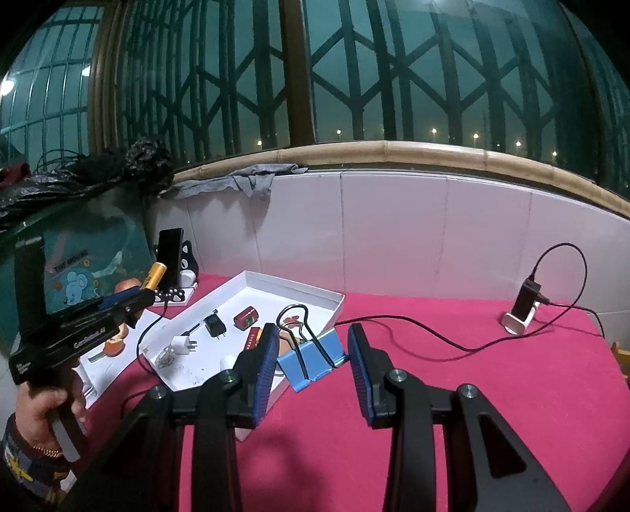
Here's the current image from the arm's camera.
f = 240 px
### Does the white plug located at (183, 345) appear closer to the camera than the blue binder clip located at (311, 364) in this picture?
no

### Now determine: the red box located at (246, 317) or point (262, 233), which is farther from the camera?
point (262, 233)

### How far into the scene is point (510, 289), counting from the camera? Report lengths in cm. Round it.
40

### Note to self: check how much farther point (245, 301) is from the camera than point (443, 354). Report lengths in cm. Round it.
18

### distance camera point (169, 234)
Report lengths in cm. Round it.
52

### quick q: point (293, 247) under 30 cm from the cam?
no

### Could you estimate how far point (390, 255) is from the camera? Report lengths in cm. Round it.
46

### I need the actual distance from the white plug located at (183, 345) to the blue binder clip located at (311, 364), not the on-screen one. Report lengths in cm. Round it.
34

